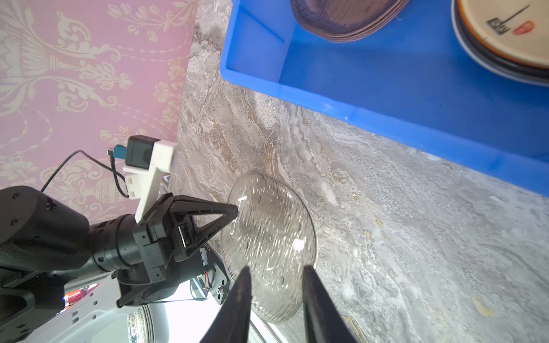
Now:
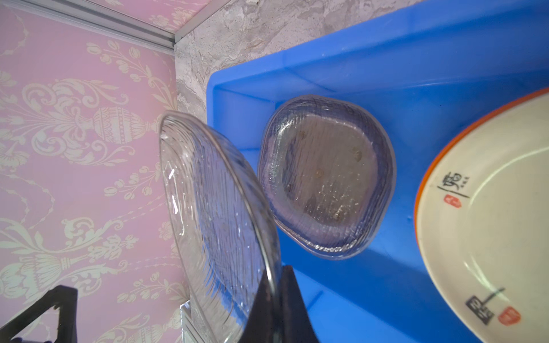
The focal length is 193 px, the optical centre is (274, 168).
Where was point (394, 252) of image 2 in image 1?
[413, 43]
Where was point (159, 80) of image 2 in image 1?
out of view
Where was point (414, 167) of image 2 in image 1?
out of view
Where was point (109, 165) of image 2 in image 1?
out of view
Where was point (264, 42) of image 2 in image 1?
out of view
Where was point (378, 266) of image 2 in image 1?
[391, 64]
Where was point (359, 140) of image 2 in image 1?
out of view
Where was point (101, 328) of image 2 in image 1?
[79, 153]
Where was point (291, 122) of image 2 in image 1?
out of view
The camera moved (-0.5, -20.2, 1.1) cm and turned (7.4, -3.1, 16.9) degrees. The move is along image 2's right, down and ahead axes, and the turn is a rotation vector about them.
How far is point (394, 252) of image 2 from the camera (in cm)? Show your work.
In image 1: (413, 43)
Lens distortion: small, but non-square pixels can throw off triangulation
Depth ≈ 18.6 cm
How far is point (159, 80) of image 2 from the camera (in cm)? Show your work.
In image 1: out of view, so can't triangulate
Depth ≈ 51.5 cm
